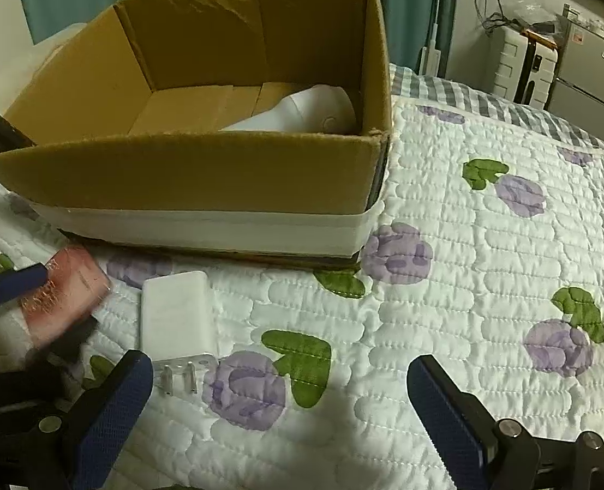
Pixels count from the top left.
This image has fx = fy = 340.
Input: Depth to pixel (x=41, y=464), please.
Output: It's 44 millimetres away.
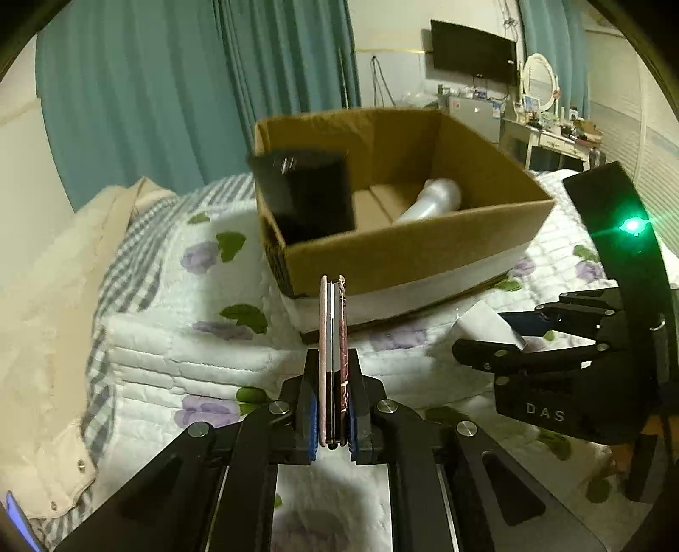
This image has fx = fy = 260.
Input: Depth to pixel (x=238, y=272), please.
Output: It's 217 millimetres away.
